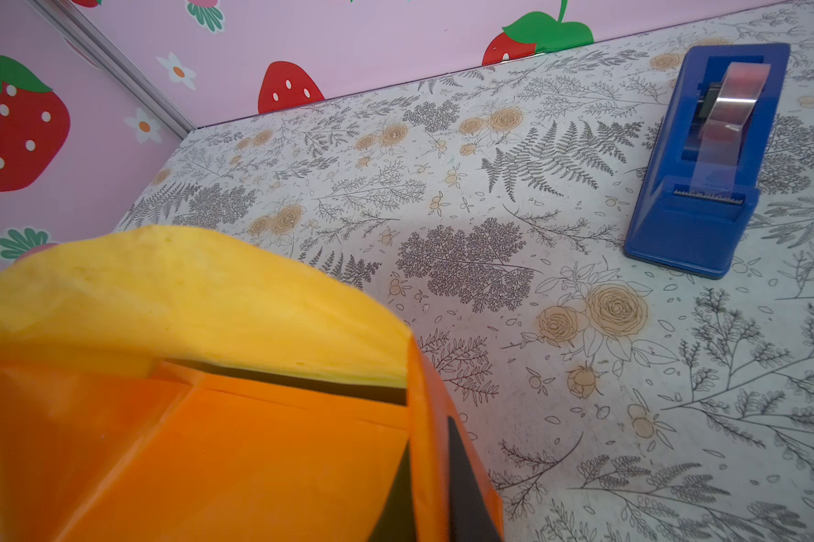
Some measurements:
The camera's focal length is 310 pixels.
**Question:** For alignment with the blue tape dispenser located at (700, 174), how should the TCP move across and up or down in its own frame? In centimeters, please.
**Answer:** right 16.0, up 4.8

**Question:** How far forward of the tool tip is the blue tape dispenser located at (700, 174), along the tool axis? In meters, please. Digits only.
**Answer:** 0.122

